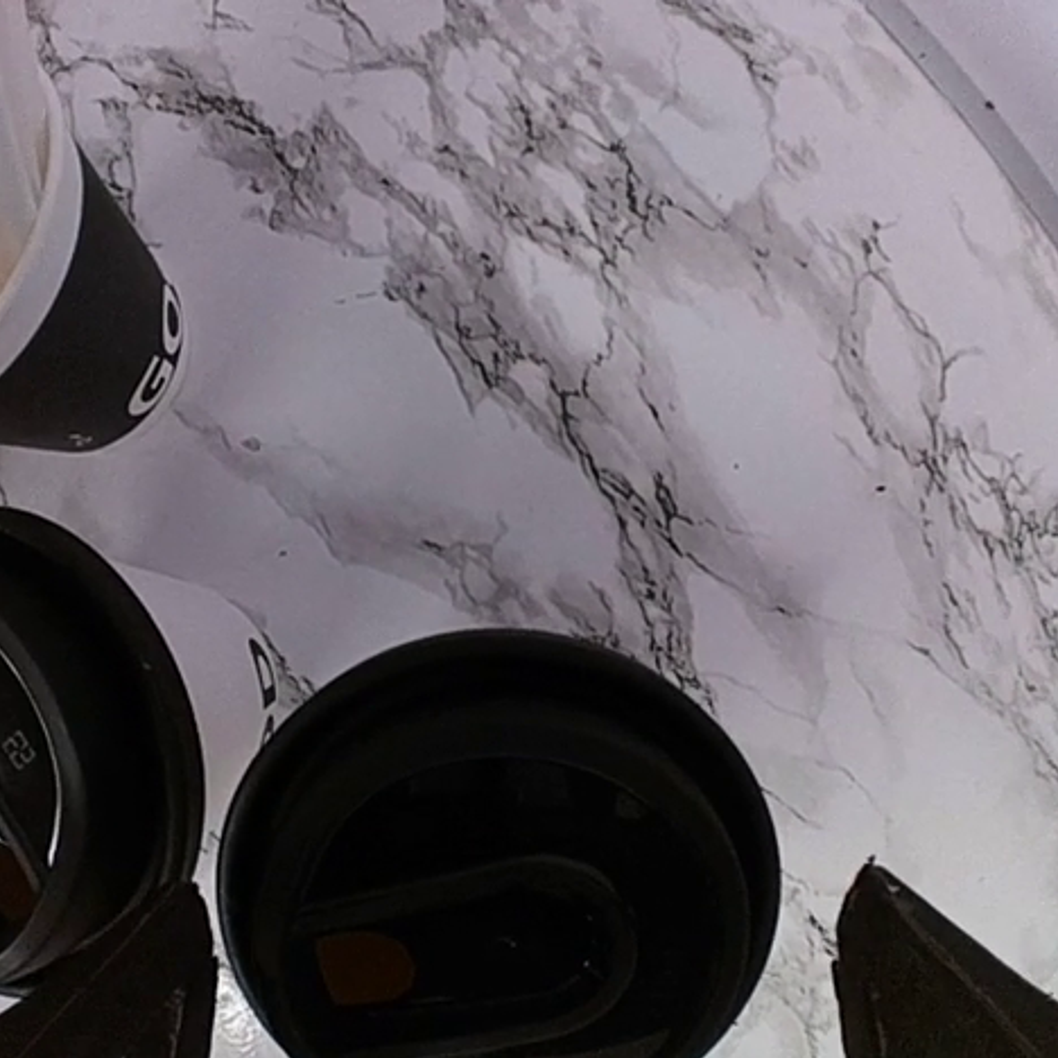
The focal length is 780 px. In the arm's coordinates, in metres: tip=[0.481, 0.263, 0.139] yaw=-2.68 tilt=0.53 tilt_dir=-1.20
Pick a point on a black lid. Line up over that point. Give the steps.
Black lid: pixel (500, 853)
Spot straight below the gripper: (526, 920)
Gap right in the image ≈ -0.003 m
Gap up in the image ≈ 0.010 m
Image right, in the arm's axes = (cos(yaw), sin(yaw)) = (cos(-2.68), sin(-2.68)) = (-0.895, -0.445)
Image up, in the arm's axes = (-sin(yaw), cos(yaw)) = (0.445, -0.895)
Move = gap right × image right + gap up × image up = -0.003 × (-0.895, -0.445) + 0.010 × (0.445, -0.895) = (0.007, -0.008) m
Goal = tip + move = (0.481, 0.263) + (0.007, -0.008) = (0.488, 0.255) m
Length of the move = √(0.007² + (-0.008)²) = 0.011 m
Lined up before the move (within 0.02 m)? 0.011 < 0.02, so yes
